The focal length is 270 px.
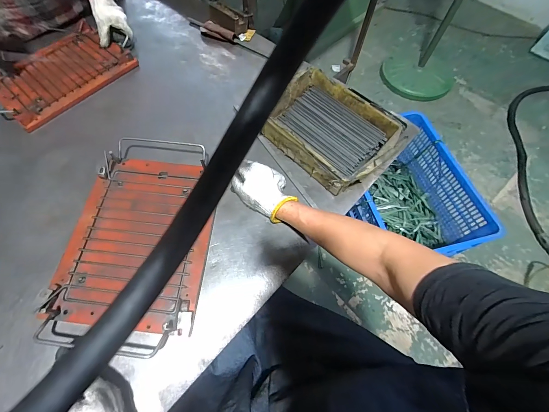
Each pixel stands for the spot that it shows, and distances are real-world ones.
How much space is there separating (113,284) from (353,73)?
6.052ft

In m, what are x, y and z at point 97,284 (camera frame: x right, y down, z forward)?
(-0.292, 0.128, 0.438)

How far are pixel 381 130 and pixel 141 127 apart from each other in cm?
50.8

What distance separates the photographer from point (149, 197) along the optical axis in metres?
0.505

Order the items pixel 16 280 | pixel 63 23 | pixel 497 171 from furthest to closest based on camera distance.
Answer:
1. pixel 497 171
2. pixel 63 23
3. pixel 16 280

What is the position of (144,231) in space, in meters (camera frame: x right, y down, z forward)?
(-0.237, 0.045, 0.485)

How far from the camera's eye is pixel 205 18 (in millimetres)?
750

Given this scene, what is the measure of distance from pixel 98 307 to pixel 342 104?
1.938 ft

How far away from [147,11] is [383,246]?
0.947 meters

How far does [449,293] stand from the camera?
26.7 cm

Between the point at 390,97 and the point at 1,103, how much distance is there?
173.1 cm

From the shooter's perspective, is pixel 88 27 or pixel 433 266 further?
pixel 88 27

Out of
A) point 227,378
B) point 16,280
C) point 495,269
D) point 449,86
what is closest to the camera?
point 16,280

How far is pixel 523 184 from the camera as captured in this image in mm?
1369

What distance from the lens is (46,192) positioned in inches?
19.72

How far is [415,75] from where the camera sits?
5.462 feet

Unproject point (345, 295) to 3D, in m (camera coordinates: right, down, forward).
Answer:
(0.277, 0.351, 1.126)

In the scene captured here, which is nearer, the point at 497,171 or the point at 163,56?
the point at 163,56

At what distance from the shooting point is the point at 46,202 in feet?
1.610

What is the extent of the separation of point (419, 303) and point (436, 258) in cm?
5.6

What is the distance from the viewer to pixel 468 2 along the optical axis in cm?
190.0

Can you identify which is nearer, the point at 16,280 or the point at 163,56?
the point at 16,280

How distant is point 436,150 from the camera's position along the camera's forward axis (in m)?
1.147
